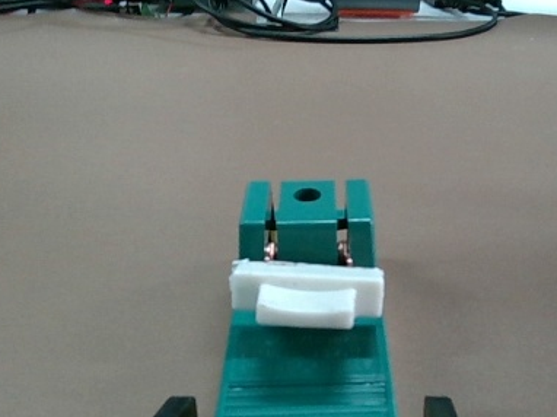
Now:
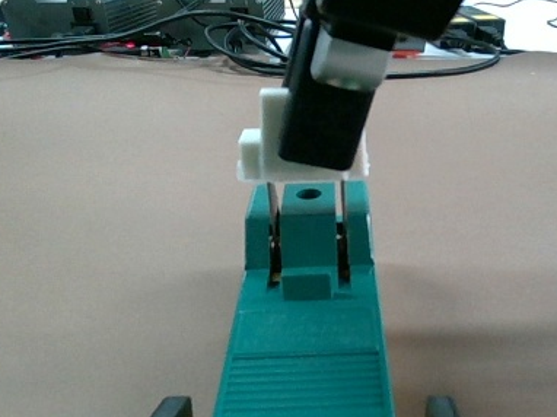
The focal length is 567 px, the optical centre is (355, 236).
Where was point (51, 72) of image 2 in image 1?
[24, 30]
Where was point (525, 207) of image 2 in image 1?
[527, 194]
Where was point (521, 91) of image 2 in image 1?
[520, 59]
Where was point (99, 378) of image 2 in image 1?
[85, 391]
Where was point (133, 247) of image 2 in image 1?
[117, 237]
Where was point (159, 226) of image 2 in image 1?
[144, 214]
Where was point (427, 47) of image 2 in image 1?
[422, 6]
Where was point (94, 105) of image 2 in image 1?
[71, 71]
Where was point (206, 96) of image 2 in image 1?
[190, 62]
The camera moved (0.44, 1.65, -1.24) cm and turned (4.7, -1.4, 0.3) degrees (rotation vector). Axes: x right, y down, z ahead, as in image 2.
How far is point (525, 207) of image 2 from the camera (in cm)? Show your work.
In image 1: (527, 194)
Lens distortion: small
Corrected for the turn = (527, 194) rotated by (-4.7, 1.4, -0.3) degrees = (542, 240)
Shift in y = 240 − 207 = 33 px
Pixels from centre = 240 − 236 = 4 px
Depth = (focal length × move down − pixels from centre × move ahead) / shift = (567 × 1.65 − 4 × (-1.24)) / 33 = (935.55 − (-4.96)) / 33 = 940.51 / 33 = 28.5 cm
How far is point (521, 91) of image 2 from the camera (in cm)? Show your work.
In image 1: (520, 59)
Lens distortion: small
Corrected for the turn = (520, 59) rotated by (-4.7, 1.4, -0.3) degrees = (531, 107)
Shift in y = 107 − 91 = 16 px
Pixels from centre = 107 − 236 = -129 px
Depth = (focal length × move down − pixels from centre × move ahead) / shift = (567 × 1.65 − (-129) × (-1.24)) / 16 = (935.55 − 159.96) / 16 = 775.59 / 16 = 48.5 cm
